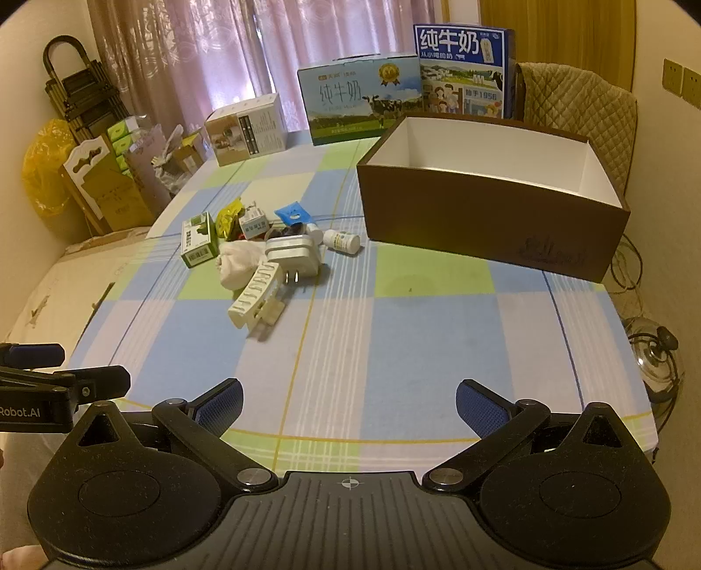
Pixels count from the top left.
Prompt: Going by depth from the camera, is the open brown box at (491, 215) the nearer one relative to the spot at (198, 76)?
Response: yes

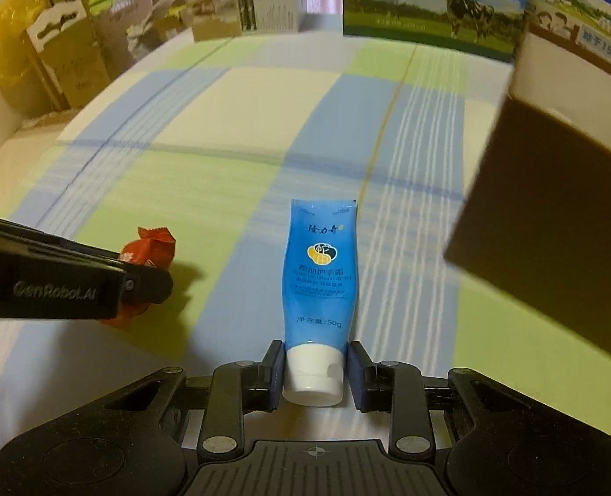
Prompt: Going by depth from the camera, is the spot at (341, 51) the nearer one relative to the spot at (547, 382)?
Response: no

